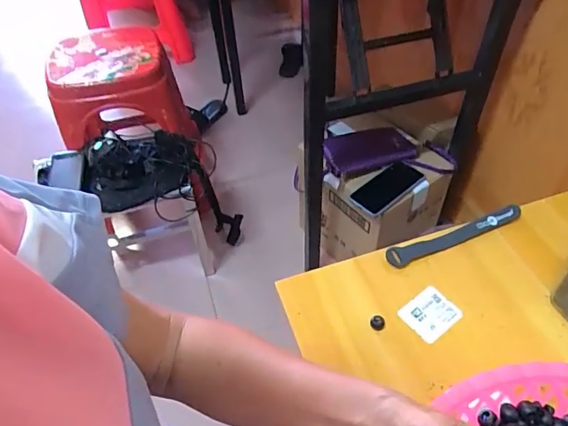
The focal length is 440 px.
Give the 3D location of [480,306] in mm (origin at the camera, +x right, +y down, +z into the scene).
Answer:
(227, 109, 499)

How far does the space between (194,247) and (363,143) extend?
52.8 centimetres

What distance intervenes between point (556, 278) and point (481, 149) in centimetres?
58.5

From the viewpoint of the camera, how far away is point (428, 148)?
3.371 feet

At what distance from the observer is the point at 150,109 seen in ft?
3.46

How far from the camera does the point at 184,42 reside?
1973mm

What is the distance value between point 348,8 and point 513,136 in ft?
1.61

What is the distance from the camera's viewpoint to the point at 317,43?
902 mm

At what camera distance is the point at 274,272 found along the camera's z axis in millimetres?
1446

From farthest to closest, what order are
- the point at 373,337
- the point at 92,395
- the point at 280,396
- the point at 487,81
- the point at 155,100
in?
1. the point at 155,100
2. the point at 487,81
3. the point at 373,337
4. the point at 280,396
5. the point at 92,395

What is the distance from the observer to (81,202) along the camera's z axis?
1.014 ft

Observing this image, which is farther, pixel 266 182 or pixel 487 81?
pixel 266 182

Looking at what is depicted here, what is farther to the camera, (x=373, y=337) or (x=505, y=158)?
(x=505, y=158)

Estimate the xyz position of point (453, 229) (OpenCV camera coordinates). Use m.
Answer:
(0.226, 0.022, 0.576)

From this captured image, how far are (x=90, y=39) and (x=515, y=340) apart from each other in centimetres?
115.9

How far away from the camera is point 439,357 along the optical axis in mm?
466

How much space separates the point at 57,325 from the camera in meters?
0.21

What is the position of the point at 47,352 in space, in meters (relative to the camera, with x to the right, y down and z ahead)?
(-0.108, 0.064, 0.208)

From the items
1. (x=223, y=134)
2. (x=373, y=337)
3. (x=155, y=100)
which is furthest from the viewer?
(x=223, y=134)

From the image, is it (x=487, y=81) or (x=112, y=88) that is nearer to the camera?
(x=487, y=81)

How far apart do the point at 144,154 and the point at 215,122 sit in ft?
2.33

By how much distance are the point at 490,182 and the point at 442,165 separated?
0.506ft

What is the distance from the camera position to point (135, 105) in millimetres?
1049
